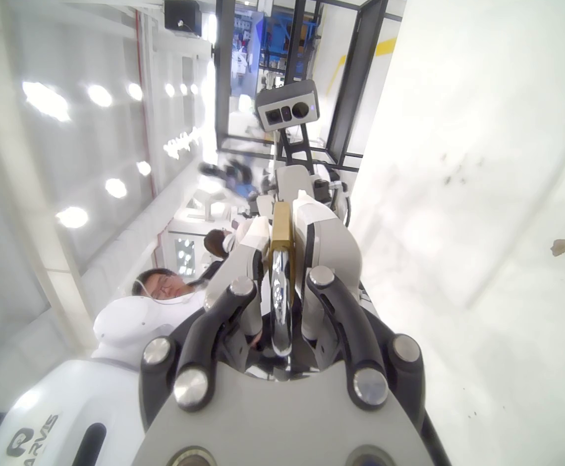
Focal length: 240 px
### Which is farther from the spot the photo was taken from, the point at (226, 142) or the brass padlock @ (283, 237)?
the point at (226, 142)

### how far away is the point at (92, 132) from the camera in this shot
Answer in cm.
337.5 cm

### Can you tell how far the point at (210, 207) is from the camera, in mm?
5084 mm

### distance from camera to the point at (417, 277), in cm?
32.4 cm

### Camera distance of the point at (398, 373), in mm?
66 mm

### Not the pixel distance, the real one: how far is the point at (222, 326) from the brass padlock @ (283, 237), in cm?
4.8 cm

